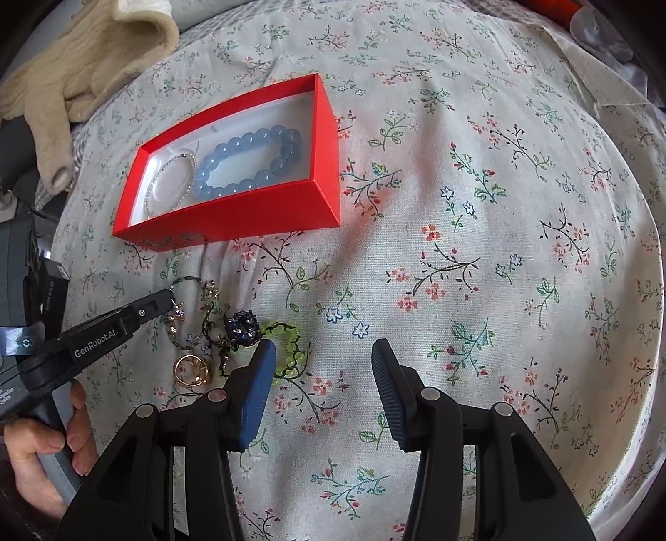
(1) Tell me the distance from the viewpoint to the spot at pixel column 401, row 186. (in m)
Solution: 0.16 meters.
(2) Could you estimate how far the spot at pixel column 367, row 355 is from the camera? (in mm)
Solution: 143 millimeters.
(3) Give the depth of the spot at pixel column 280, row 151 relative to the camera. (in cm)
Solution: 14 centimeters.
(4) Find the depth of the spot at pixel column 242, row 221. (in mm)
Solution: 151 millimeters.
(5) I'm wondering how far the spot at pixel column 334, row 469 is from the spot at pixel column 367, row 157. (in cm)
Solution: 21 centimeters.
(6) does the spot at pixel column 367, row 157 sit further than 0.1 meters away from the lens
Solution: Yes.
